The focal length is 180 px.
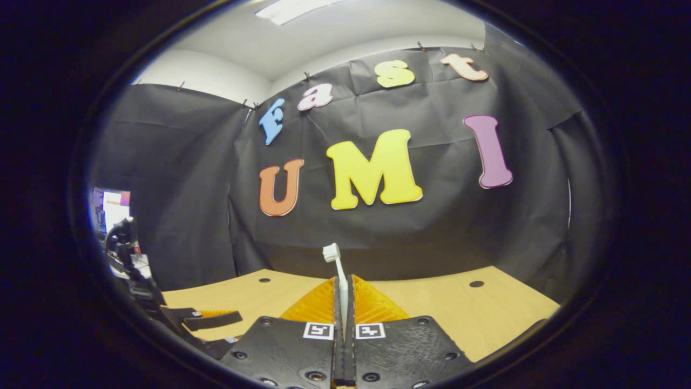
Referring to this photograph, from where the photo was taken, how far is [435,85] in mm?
535

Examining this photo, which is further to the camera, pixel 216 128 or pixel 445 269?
pixel 216 128

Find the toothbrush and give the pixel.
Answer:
(343, 293)

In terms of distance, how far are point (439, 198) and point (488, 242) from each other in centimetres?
29.6

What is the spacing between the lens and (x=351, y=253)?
67.5 cm

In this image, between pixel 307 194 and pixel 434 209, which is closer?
pixel 434 209

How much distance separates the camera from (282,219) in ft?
2.737

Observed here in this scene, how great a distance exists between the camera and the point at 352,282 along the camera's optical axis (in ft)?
0.404

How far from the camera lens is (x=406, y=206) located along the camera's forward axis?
0.592 metres

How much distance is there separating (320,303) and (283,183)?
0.847 m

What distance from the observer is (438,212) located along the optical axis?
0.537m

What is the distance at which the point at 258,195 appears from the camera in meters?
0.932

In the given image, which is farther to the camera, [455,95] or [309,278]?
[309,278]

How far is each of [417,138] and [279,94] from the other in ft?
3.523

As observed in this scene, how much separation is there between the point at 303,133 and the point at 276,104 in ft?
1.562

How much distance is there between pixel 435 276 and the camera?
1.887ft

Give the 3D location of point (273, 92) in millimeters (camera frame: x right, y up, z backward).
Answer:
(-877, 1449, -1536)

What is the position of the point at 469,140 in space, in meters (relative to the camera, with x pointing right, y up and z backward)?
(0.434, 0.237, -0.462)
